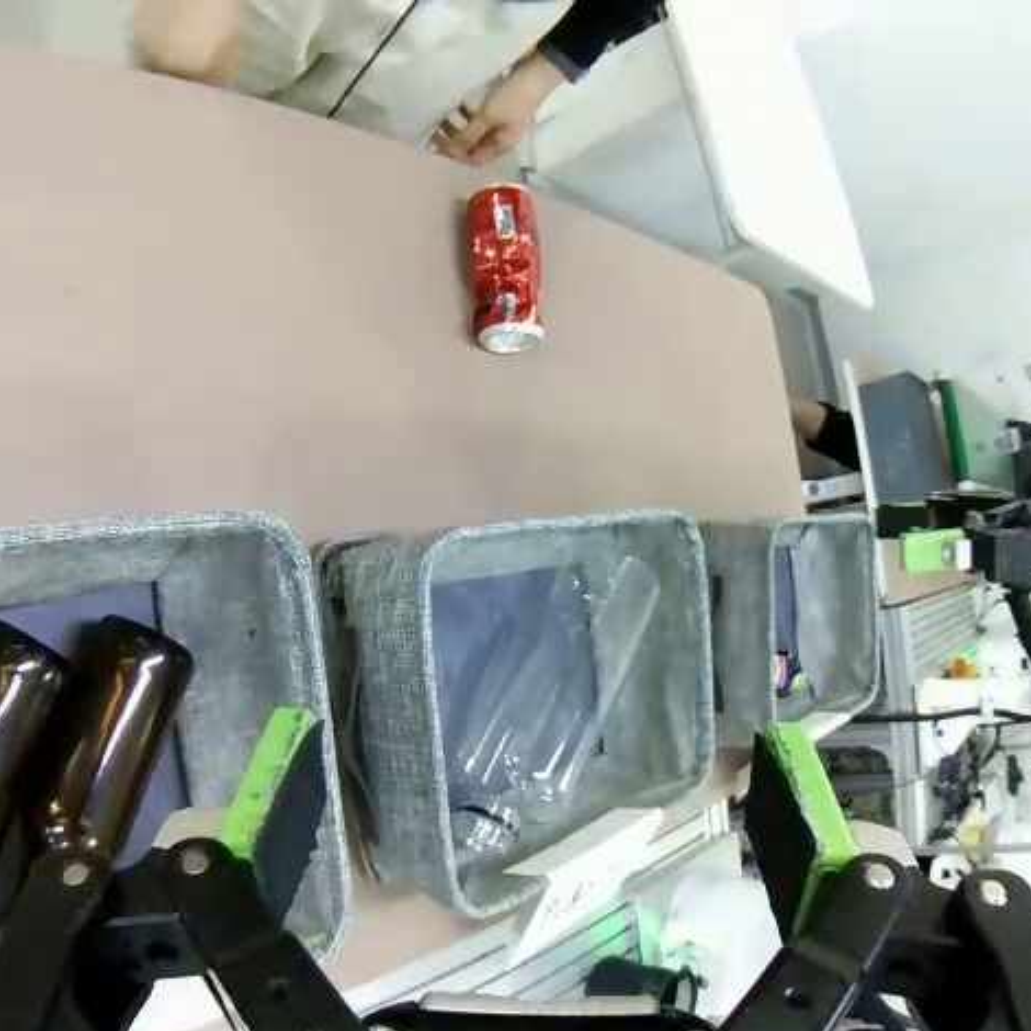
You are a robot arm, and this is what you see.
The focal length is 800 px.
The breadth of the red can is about 5.2 cm.
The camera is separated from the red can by 58.5 cm.
